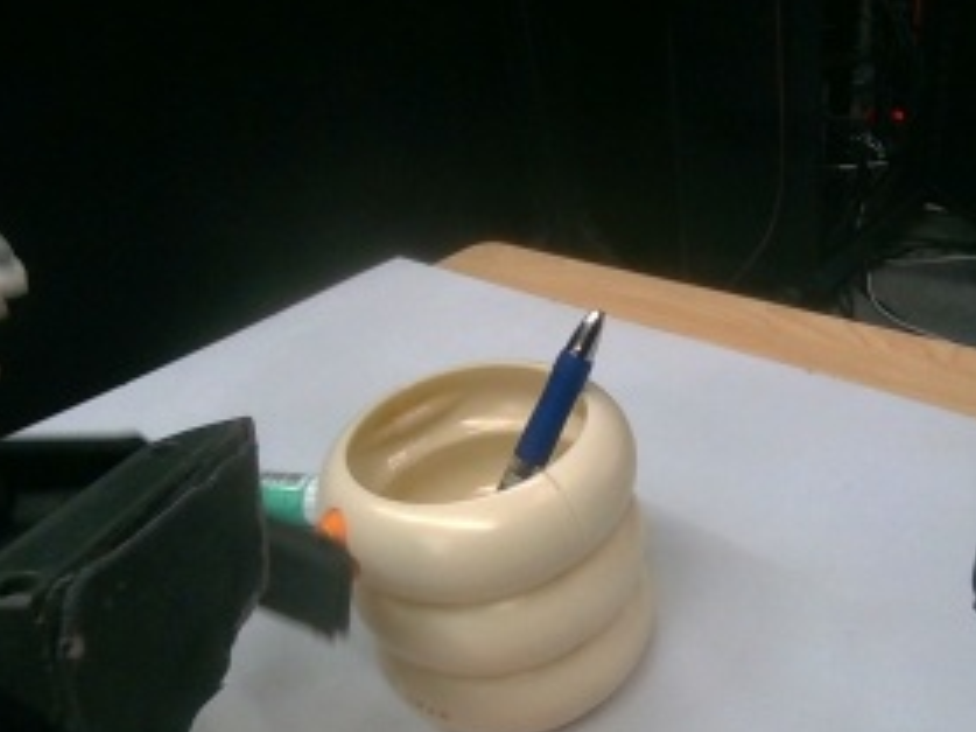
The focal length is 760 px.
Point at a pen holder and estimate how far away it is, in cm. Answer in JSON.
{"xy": [488, 551], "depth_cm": 20.7}
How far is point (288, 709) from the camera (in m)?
0.282
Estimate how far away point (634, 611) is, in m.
0.256
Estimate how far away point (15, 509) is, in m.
0.179
